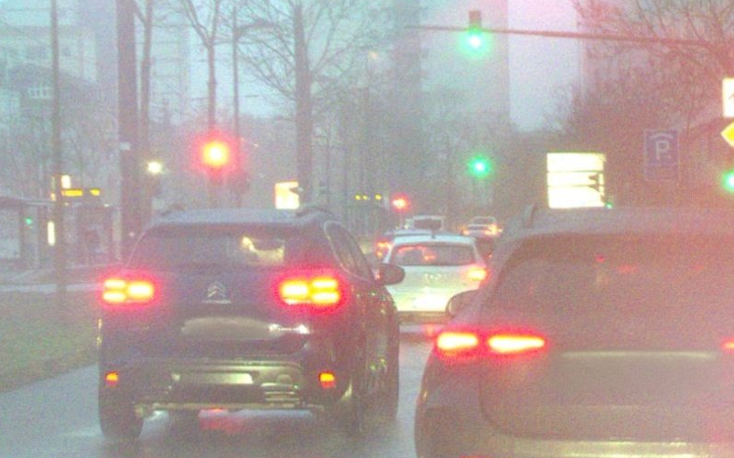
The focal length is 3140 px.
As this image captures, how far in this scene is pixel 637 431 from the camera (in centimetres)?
1223

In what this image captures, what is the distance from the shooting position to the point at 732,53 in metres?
66.3

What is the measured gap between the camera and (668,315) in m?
12.3

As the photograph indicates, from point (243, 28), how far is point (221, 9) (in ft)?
2.17

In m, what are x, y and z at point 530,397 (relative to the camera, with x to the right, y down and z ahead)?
(0.64, 0.65, 12.28)

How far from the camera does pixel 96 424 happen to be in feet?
70.2

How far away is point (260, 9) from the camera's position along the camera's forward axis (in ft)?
229

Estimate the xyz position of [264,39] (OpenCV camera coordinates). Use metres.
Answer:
(-2.28, -4.17, 69.95)

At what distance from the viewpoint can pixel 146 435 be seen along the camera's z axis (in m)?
21.3

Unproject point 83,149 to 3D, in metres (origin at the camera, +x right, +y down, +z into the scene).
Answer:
(-3.91, -1.09, 43.75)

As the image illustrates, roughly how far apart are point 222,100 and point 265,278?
4.02ft

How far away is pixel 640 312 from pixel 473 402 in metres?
0.74

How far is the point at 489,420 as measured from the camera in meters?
12.3

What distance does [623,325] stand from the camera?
12244mm

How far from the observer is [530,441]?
12291 millimetres
